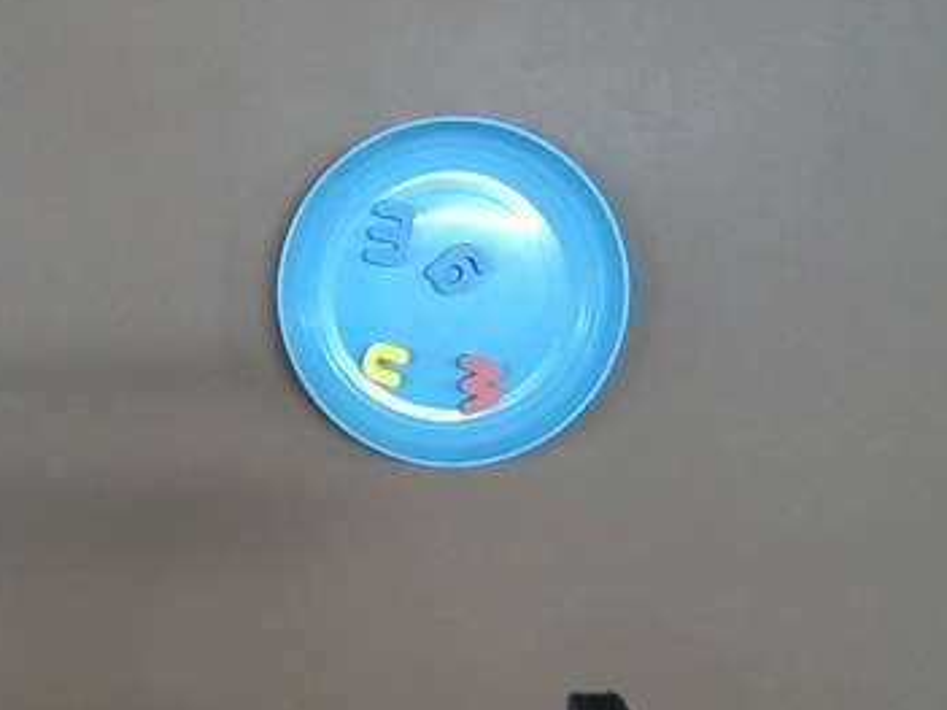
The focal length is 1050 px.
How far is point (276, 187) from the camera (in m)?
0.607
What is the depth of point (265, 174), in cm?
60.7
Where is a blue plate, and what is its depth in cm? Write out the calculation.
Position in the image: (454, 284)
Edge pixels: (279, 291), (627, 291)
Span in the image = 627 - 279 = 348 px
Actual span ~ 19.5 cm
Distance from the camera = focal length * actual span / span in the image = 1050 * 19.5 / 348 = 58.8 cm
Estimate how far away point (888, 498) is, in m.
0.613
